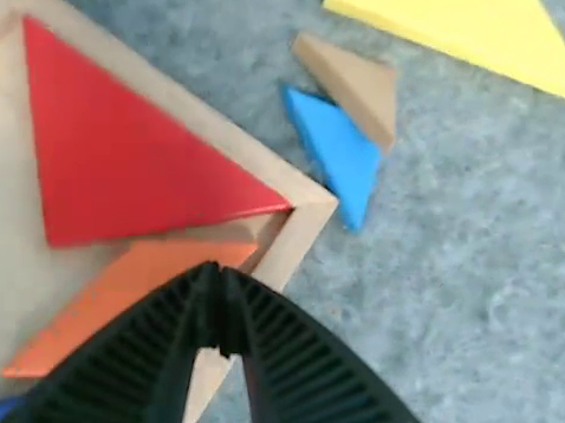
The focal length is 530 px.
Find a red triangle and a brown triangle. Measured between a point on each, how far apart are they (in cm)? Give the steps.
Red triangle: pixel (122, 171), depth: about 15.0 cm
Brown triangle: pixel (358, 83), depth: about 16.3 cm
Difference across the image: about 7.4 cm
Depth difference = 16.3 - 15.0 = 1.3 cm
Total distance = sqrt(difference across the image^2 + depth difference^2) = sqrt(7.4^2 + 1.3^2) = 7.5 cm
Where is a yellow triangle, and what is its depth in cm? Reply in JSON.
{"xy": [461, 0], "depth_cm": 18.1}
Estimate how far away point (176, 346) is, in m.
0.10
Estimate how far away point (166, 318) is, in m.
0.10
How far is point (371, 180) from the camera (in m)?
0.16
